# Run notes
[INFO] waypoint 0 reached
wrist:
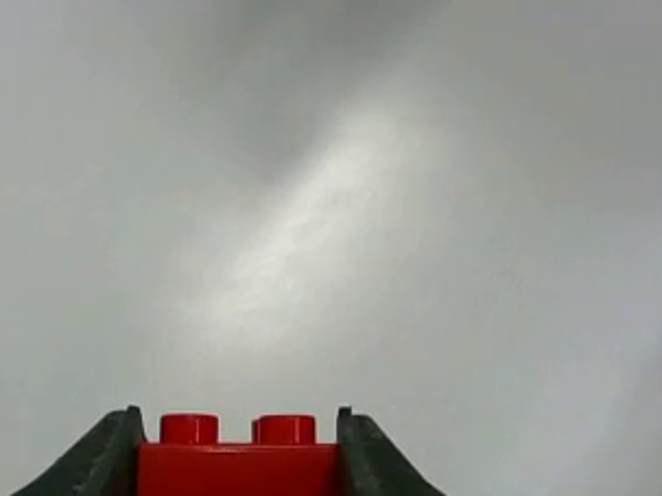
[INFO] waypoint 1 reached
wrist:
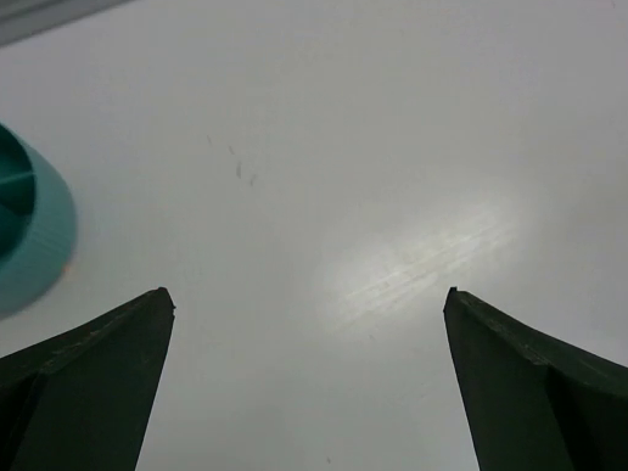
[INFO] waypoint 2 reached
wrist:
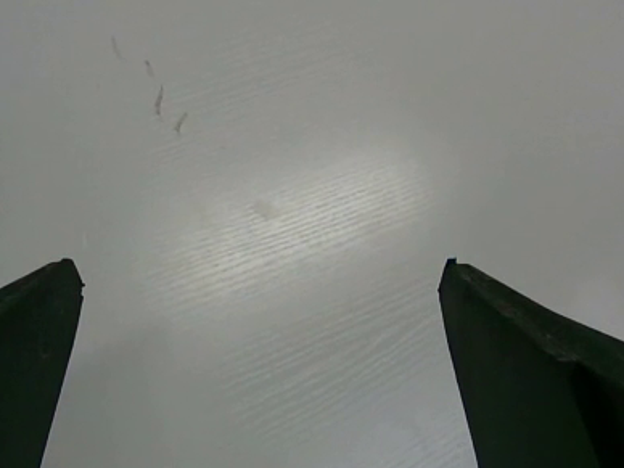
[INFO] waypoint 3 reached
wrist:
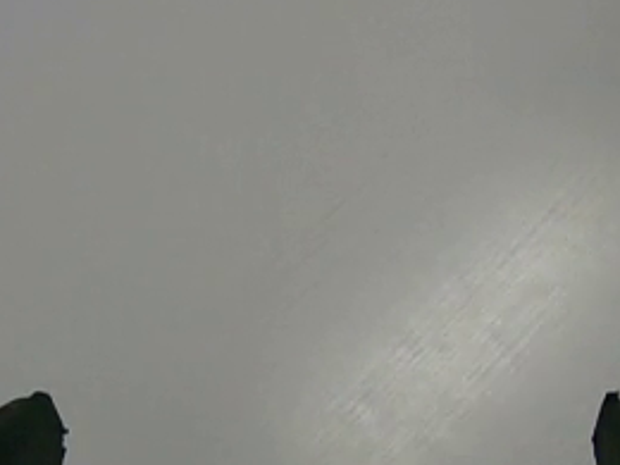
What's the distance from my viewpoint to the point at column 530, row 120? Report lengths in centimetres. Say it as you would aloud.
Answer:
Fifty centimetres.
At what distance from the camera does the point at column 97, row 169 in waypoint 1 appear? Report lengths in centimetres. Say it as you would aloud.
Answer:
Forty-five centimetres.
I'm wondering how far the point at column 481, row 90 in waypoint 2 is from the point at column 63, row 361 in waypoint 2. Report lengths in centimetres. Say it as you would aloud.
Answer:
Thirty-seven centimetres.
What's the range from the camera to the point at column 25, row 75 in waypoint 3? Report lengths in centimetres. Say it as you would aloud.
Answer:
Fifty-one centimetres.
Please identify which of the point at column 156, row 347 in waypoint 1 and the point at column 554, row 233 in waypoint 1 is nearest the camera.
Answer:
The point at column 156, row 347 in waypoint 1.
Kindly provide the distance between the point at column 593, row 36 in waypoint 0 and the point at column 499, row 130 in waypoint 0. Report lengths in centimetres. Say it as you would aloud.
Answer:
Six centimetres.
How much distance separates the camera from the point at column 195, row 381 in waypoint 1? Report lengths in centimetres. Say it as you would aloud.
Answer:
Forty-one centimetres.
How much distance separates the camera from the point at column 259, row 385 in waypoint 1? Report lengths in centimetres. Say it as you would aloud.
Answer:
Forty-one centimetres.
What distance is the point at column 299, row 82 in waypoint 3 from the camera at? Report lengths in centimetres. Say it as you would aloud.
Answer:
Fifty-one centimetres.
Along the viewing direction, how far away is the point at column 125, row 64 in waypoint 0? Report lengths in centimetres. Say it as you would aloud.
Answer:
Thirty-six centimetres.
